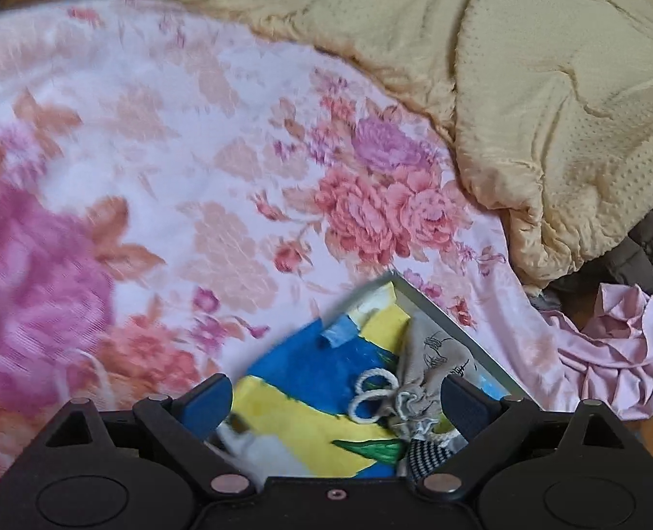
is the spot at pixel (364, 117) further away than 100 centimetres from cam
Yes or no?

No.

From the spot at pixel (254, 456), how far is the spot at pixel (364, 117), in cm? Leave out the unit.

50.3

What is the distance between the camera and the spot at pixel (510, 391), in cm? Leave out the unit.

33.7

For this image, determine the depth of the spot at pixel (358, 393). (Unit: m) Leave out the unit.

0.270

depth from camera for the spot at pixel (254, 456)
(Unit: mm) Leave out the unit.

150

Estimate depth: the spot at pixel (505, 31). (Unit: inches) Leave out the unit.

24.8

